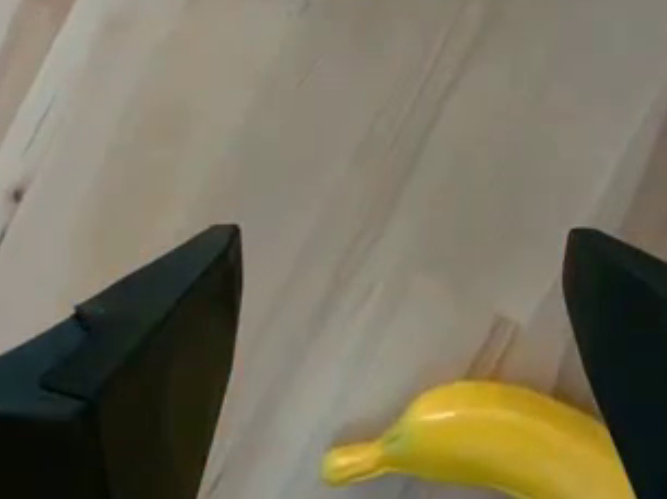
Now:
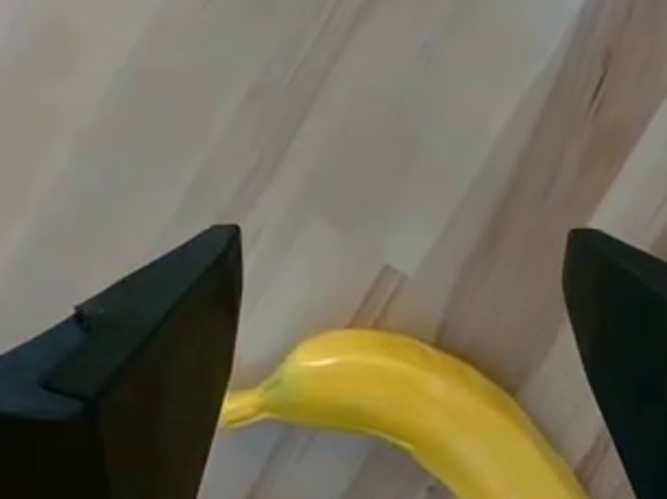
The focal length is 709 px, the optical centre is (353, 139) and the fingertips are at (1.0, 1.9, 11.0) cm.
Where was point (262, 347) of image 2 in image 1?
[379, 402]
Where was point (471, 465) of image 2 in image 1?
out of view
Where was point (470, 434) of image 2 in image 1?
[592, 487]
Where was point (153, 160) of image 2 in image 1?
[266, 223]
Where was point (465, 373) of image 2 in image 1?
[585, 424]
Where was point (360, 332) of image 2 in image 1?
[476, 383]
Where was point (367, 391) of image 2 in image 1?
[484, 443]
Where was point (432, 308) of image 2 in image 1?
[549, 358]
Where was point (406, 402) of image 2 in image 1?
[524, 454]
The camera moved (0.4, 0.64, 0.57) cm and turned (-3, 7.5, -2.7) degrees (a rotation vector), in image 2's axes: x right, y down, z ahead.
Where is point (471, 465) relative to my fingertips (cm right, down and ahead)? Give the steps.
In image 1: out of view, so can't triangulate
Depth by eye ≈ 23.1 cm
Right of the camera = (x - centre x) × depth / focal length = (471 - 353) × 23.1 / 709 = 3.8 cm
Down from the camera = (y - centre y) × depth / focal length = (465 - 139) × 23.1 / 709 = 10.6 cm
Offset = (right, down, depth) - fingertips = (3.8, 10.6, 23.1) - (1.0, 1.9, 11.0) = (2.8, 8.7, 12.1) cm
Between the fingers? no
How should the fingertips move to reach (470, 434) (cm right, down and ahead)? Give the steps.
In image 1: (592, 487)
Lens distortion: small, but the shift is too small to rely on once the turn is undone
Depth by eye ≈ 23.1 cm
Right of the camera = (x - centre x) × depth / focal length = (470 - 353) × 23.1 / 709 = 3.8 cm
Down from the camera = (y - centre y) × depth / focal length = (434 - 139) × 23.1 / 709 = 9.6 cm
Offset = (right, down, depth) - fingertips = (3.8, 9.6, 23.1) - (1.0, 1.9, 11.0) = (2.8, 7.7, 12.1) cm
Between the fingers? no
